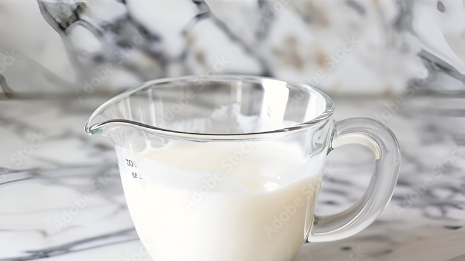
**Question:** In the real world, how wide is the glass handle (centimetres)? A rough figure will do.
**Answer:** Around 4 centimeters.

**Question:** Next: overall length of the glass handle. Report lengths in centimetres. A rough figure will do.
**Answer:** Around 6 centimeters.

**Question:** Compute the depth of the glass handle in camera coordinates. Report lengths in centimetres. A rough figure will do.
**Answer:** Around 44 centimeters.

